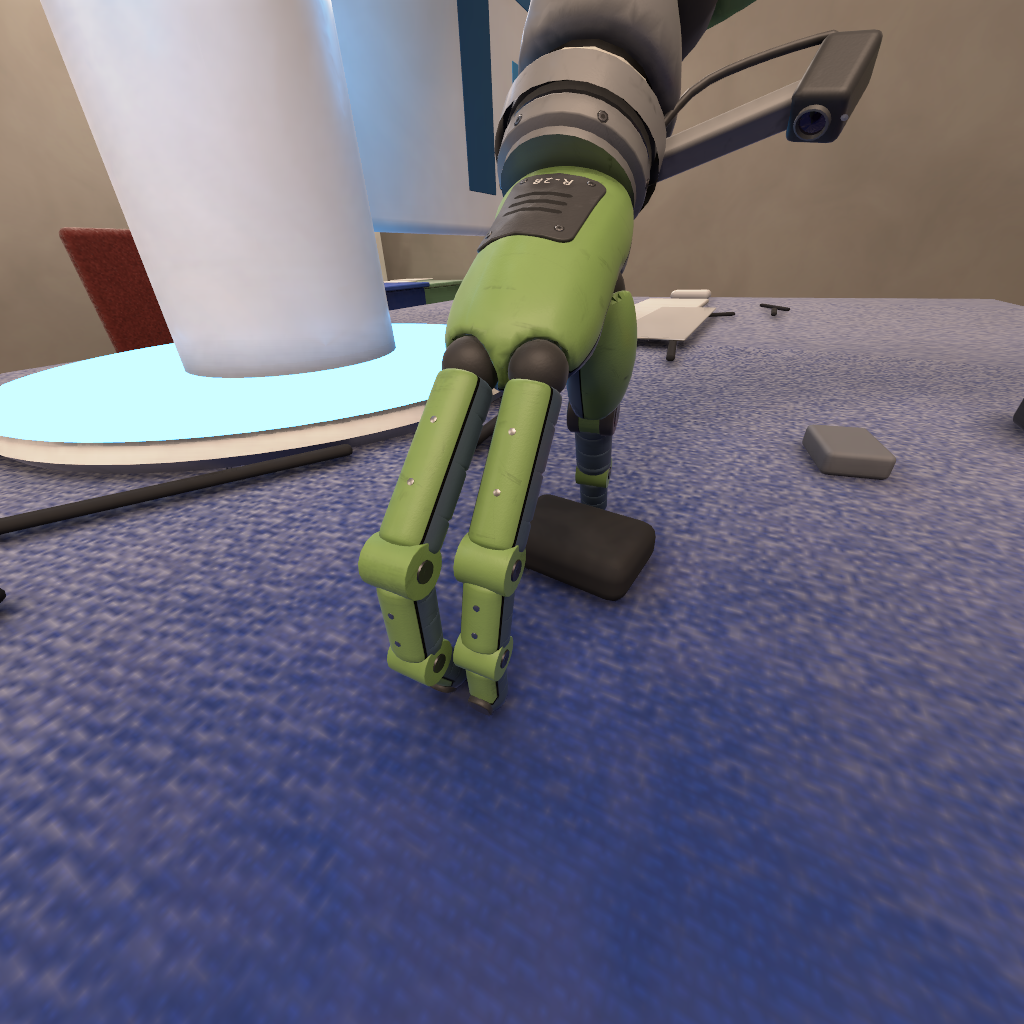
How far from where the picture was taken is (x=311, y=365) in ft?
1.55

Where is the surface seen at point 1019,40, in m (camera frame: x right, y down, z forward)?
(2.223, -2.066, 1.846)

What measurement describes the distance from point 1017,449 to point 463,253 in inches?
151.02

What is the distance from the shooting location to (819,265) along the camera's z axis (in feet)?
8.16

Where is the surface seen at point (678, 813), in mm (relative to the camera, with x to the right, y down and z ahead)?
(47, 85, 119)

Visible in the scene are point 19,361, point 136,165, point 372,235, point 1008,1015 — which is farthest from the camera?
point 19,361

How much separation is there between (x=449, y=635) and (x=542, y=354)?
0.12 meters

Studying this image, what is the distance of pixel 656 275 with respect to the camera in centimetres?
289.3

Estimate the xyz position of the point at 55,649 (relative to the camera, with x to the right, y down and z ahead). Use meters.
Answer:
(-0.194, 0.058, 0.179)

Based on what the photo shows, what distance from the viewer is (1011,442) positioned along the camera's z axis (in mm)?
330

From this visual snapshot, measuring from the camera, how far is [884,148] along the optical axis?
2.17 m

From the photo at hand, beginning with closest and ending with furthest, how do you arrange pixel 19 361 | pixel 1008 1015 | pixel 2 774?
pixel 1008 1015, pixel 2 774, pixel 19 361

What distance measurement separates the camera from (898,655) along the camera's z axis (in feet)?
0.54

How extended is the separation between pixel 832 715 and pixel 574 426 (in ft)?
0.48

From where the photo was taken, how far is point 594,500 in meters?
0.24

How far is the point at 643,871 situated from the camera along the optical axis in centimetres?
10.9

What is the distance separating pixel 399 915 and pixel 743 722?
116mm

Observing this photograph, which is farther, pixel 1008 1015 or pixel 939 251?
pixel 939 251

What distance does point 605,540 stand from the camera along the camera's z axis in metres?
0.20

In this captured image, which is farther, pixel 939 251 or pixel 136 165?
pixel 939 251

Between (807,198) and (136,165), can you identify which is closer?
(136,165)

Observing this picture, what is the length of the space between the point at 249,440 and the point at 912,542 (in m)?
0.43

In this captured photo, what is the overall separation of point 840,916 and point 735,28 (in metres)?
3.55
